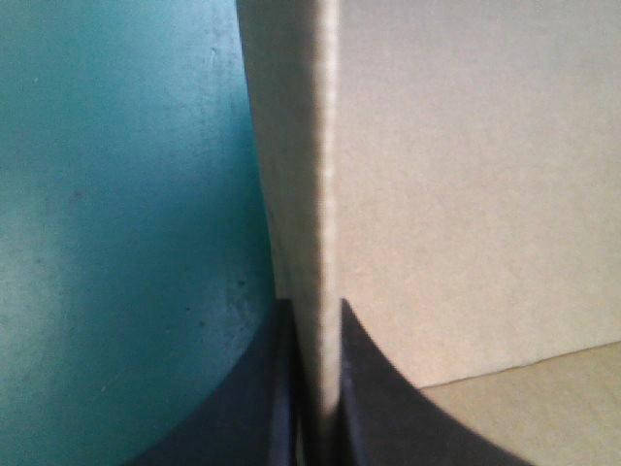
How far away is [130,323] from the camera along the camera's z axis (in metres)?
0.238

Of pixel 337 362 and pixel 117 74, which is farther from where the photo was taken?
pixel 117 74

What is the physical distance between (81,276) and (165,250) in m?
0.040

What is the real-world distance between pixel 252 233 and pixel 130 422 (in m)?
0.112

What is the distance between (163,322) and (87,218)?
6.2 centimetres

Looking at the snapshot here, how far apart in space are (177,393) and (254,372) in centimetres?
18.3

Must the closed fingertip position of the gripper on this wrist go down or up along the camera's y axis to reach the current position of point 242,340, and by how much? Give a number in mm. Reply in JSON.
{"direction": "down", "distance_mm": 36}

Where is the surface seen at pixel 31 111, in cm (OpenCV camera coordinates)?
(-12.6, -4.5, 22.2)

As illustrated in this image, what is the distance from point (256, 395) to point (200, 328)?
177 millimetres

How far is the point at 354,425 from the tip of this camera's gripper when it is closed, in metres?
0.054

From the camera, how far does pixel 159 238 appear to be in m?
0.236

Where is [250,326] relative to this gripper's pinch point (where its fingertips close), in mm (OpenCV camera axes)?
(-30, 29, 128)

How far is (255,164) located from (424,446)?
19.2 cm

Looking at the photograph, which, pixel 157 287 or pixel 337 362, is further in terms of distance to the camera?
pixel 157 287

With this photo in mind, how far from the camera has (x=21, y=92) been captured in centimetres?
22.0

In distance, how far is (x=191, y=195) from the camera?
237mm

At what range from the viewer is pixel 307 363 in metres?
0.096

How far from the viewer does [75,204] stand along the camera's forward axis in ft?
0.749

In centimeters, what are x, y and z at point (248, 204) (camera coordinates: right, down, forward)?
(-2.9, -0.2, 24.2)

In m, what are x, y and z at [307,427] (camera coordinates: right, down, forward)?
(0.000, 0.045, 0.100)

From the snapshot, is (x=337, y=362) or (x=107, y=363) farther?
(x=107, y=363)

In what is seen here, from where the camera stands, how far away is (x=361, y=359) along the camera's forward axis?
8.7 centimetres

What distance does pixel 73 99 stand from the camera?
0.735ft

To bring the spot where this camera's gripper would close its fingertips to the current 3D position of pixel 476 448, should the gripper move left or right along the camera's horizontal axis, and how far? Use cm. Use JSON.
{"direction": "right", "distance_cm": 1.9}

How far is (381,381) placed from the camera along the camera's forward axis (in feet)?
0.262
